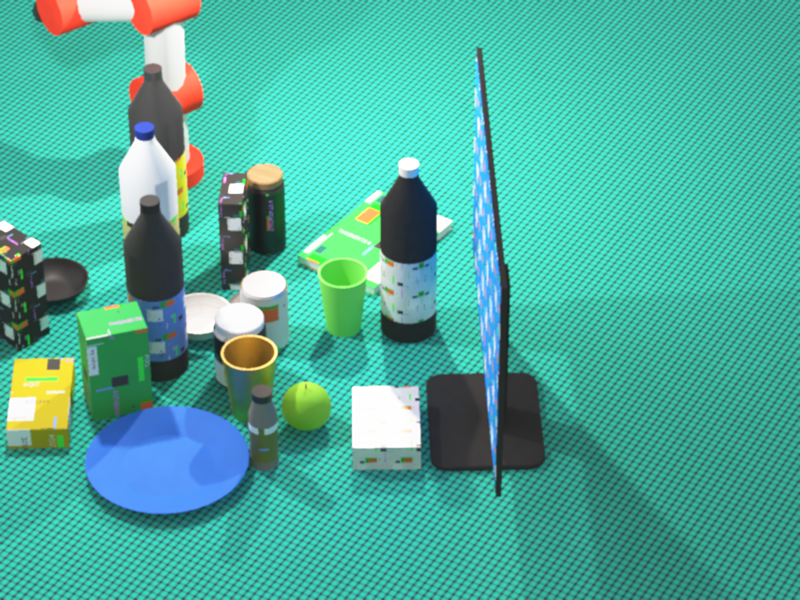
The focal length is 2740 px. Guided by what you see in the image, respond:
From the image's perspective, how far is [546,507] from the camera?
3.985 metres

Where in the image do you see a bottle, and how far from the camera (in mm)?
[263, 430], 4001 mm

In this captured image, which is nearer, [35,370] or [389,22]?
[35,370]

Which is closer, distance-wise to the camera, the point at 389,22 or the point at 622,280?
the point at 622,280

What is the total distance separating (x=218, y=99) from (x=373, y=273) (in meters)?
0.598

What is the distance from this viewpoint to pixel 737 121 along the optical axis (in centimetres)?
478.1

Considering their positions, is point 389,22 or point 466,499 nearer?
point 466,499

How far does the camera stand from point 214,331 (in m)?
4.153

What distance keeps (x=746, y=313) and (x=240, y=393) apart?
836mm

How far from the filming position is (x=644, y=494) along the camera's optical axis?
4.008 metres

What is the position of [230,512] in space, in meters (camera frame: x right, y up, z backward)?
(-0.246, -0.308, -3.977)

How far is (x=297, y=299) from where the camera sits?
4.378m

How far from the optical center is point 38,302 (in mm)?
4255

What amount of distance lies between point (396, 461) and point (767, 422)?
0.570m

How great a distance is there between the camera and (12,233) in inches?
166.15

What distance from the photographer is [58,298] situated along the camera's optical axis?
4373mm

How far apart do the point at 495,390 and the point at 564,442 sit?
35.5cm

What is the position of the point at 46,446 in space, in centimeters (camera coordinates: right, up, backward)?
(-52.7, -21.8, -408.7)
